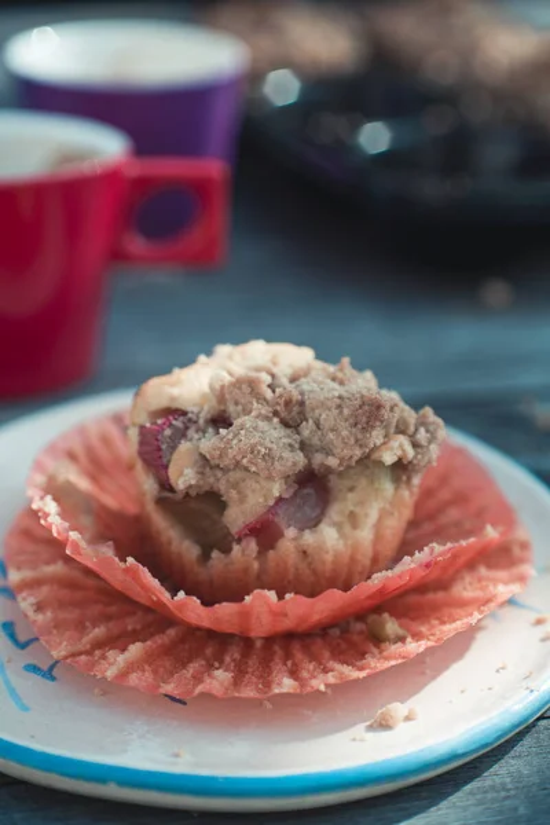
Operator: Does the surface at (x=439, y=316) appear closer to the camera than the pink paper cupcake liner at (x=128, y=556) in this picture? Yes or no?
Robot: no
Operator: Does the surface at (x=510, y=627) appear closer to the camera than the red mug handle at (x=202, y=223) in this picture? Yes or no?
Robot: yes
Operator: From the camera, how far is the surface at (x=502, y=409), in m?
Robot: 0.489 m
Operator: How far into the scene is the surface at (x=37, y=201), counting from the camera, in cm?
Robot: 47.3 cm
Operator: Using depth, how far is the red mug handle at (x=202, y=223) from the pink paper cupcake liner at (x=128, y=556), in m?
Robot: 0.154 m
